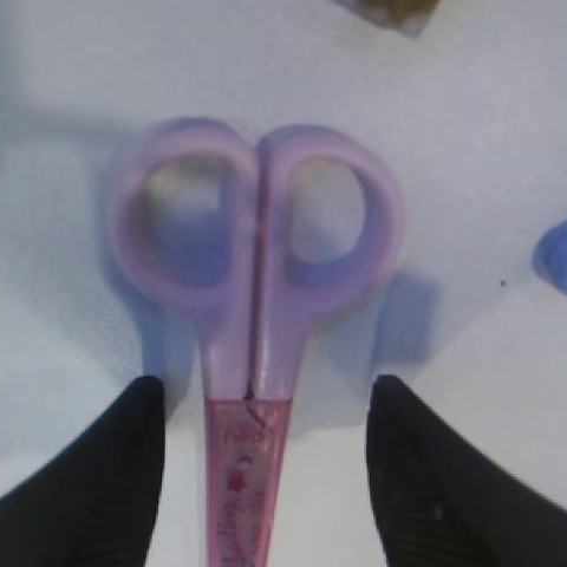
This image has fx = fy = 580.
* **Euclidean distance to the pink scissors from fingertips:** 2.6 cm
